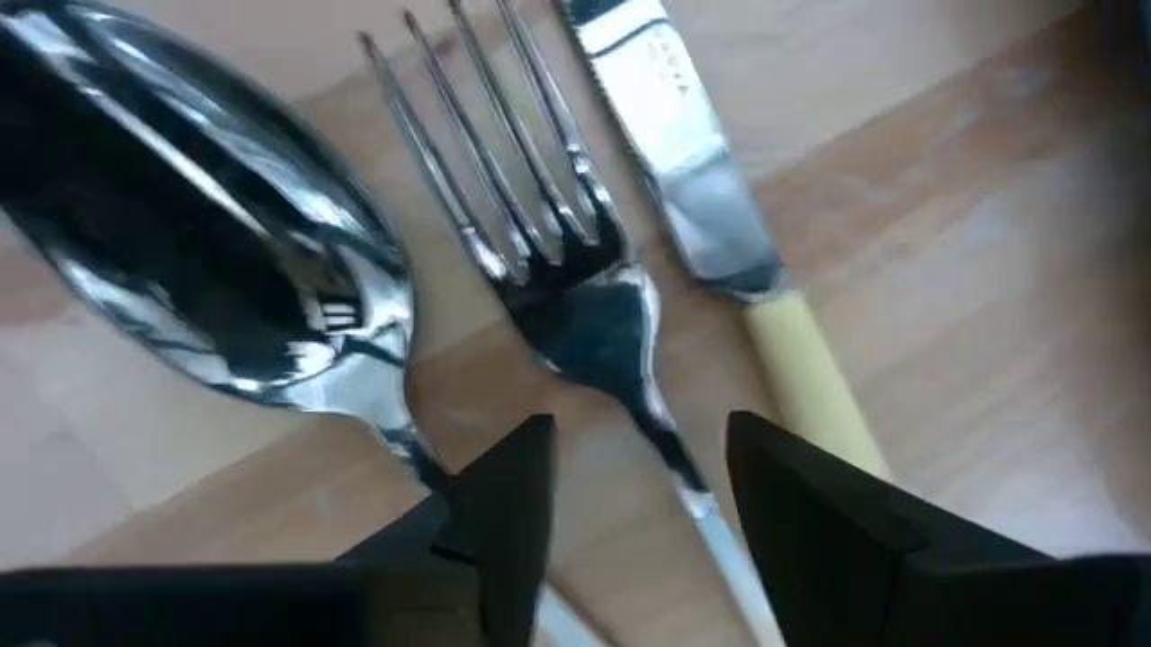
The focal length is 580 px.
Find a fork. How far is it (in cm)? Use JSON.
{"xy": [572, 286], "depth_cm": 10.4}
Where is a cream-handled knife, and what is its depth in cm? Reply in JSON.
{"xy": [630, 42], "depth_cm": 9.8}
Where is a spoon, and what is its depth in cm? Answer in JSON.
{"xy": [198, 216], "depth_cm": 7.7}
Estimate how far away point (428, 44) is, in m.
0.096
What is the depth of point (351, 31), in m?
0.094
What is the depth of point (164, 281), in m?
0.081
